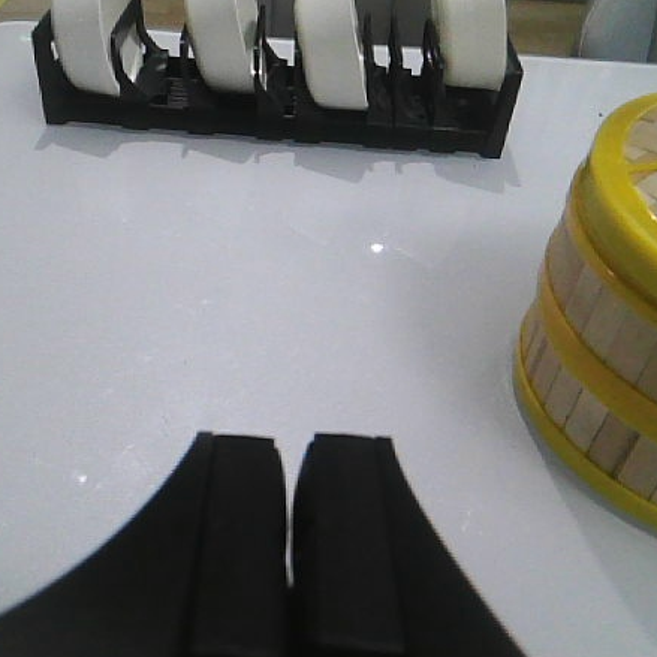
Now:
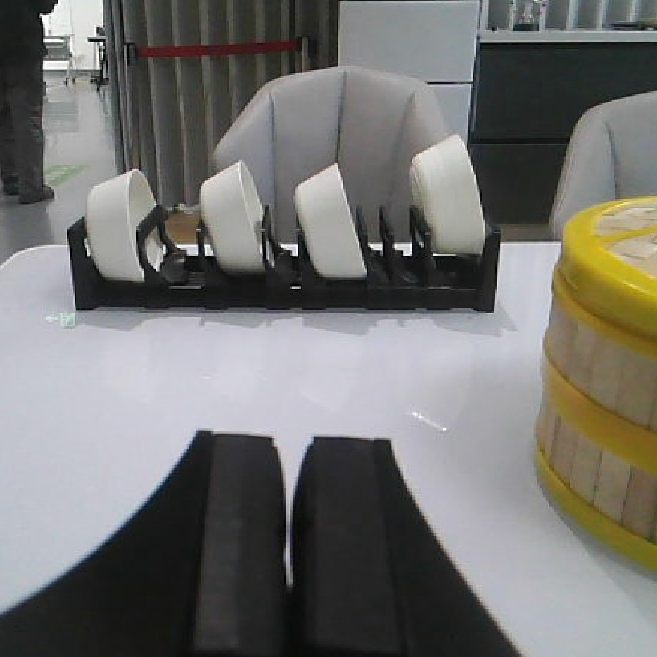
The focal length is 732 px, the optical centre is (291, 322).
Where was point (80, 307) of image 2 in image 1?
[49, 120]
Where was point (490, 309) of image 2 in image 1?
[496, 154]
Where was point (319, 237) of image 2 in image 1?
[319, 61]
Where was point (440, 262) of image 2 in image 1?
[451, 91]
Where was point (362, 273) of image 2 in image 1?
[364, 105]
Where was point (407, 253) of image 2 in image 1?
[416, 72]
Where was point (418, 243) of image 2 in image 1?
[429, 60]
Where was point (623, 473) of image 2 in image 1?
[599, 413]
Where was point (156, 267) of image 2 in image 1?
[133, 76]
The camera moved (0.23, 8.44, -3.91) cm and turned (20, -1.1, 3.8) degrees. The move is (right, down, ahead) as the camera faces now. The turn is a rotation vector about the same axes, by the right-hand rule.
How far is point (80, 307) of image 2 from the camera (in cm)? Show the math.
In image 1: (49, 120)
Lens distortion: small
Corrected for the turn = (49, 120) rotated by (-20, 1.1, -3.8) degrees = (67, 396)
Parallax in y = 396 - 307 = 89 px
Pixels from centre = 396 - 322 = 74 px
Depth = (focal length * move down - pixels from centre * move ahead) / parallax = (732 * 8.44 - 74 * (-3.91)) / 89 = (6178.08 - (-289.34)) / 89 = 6467.42 / 89 = 72.7 cm
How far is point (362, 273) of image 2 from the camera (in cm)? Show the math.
In image 1: (364, 105)
Lens distortion: small
Corrected for the turn = (364, 105) rotated by (-20, 1.1, -3.8) degrees = (369, 362)
Parallax in y = 362 - 273 = 89 px
Pixels from centre = 362 - 322 = 40 px
Depth = (focal length * move down - pixels from centre * move ahead) / parallax = (732 * 8.44 - 40 * (-3.91)) / 89 = (6178.08 - (-156.4)) / 89 = 6334.48 / 89 = 71.2 cm
